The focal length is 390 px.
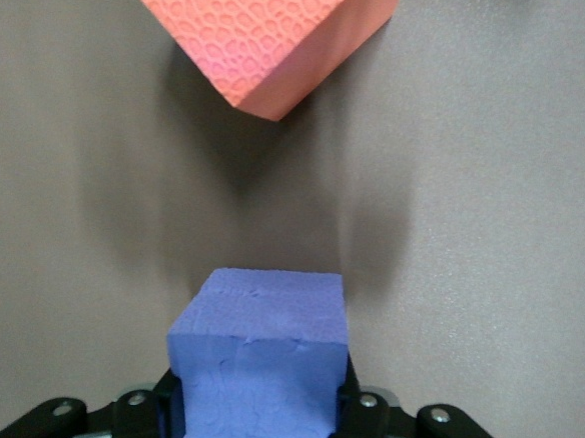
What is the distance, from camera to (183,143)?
6.70 inches

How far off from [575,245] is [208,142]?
0.15 metres

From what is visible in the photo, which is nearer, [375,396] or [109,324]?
[375,396]

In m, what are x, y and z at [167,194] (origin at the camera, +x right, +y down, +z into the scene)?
(-0.057, -0.011, 0.176)

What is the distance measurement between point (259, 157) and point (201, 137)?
0.089 ft

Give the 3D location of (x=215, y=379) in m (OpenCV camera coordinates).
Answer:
(-0.025, 0.053, 0.125)

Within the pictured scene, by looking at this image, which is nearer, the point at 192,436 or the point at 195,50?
the point at 195,50

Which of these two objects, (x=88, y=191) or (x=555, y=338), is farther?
(x=88, y=191)

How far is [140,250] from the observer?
0.604 feet

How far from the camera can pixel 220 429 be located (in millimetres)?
129

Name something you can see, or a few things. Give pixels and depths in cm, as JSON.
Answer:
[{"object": "bare brown tabletop", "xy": [488, 238], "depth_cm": 15.7}, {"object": "purple block", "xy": [259, 378], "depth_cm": 12.4}, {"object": "orange block", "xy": [268, 38], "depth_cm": 9.8}]

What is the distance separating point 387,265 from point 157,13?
0.406ft

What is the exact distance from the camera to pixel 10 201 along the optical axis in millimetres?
190

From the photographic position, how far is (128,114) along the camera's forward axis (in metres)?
0.17

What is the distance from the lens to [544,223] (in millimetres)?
152

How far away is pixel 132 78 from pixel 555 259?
7.52 inches

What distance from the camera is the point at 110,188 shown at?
0.592 ft

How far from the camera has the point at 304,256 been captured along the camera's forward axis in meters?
0.17
